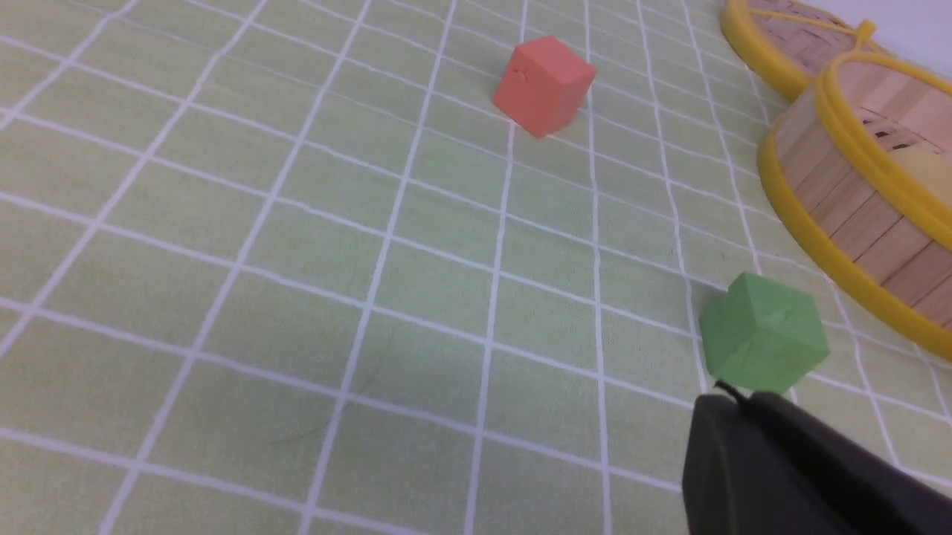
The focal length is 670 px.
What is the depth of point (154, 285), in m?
0.22
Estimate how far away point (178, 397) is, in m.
0.20
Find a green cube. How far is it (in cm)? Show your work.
Pixel: (761, 325)
Opposite edges: (720, 378), (806, 292)
Span in the image = sqrt((806 - 720)^2 + (378 - 292)^2) = 122 px
True span ≈ 5.3 cm
Depth = focal length * true span / span in the image = 670 * 5.3 / 122 = 29.1 cm
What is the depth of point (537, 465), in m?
0.23
